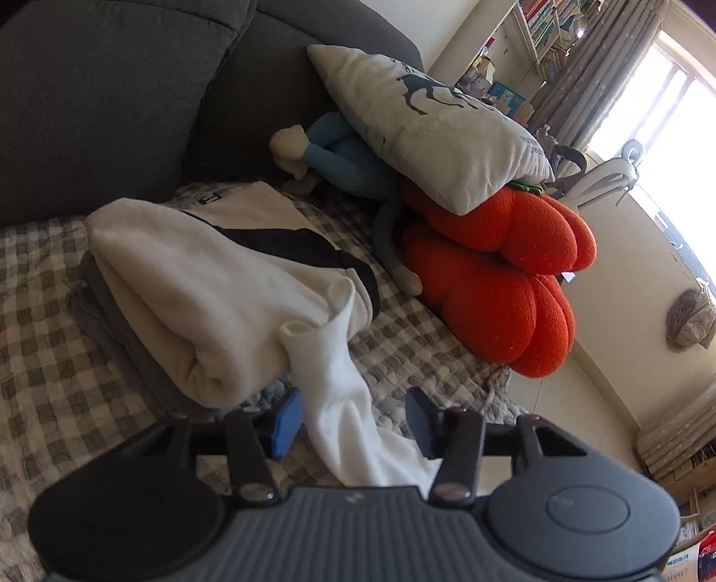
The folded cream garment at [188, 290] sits 19 cm from the camera.
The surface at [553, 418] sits 127 cm from the camera.
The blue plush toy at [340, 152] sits 48 cm from the camera.
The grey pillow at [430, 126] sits 39 cm from the camera.
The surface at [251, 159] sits 47 cm from the camera.
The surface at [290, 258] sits 30 cm from the camera.
